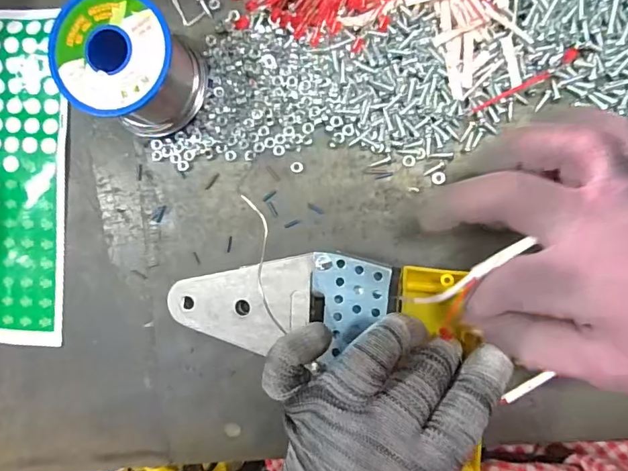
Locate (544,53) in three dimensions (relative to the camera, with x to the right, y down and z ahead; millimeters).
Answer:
(131, -104, 273)

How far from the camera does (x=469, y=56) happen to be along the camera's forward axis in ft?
0.879

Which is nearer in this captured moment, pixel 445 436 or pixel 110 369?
pixel 445 436

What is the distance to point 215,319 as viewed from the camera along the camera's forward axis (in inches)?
11.29

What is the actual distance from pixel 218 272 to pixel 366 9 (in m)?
0.177

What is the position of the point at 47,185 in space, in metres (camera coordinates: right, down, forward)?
(-0.179, -0.034, 0.320)

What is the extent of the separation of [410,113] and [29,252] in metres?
0.264

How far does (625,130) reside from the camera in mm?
209

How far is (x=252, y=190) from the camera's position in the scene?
0.983 feet

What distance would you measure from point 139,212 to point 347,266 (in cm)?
14.5

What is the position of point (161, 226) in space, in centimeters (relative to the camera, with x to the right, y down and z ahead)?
(-9.9, -0.6, 30.8)

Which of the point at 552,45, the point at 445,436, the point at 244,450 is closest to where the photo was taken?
the point at 445,436

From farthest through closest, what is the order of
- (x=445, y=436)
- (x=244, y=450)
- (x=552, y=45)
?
(x=244, y=450), (x=552, y=45), (x=445, y=436)

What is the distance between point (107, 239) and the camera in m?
0.313

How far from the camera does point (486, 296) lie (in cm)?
21.2

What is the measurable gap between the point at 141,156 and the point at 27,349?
15.3cm

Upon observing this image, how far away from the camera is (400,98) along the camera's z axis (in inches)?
11.02

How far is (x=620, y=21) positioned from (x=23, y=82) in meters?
0.370

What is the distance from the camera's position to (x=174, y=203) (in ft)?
1.007

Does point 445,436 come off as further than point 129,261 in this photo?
No

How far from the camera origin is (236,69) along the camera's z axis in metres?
0.292

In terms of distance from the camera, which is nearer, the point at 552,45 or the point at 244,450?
the point at 552,45

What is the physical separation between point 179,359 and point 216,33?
8.23 inches
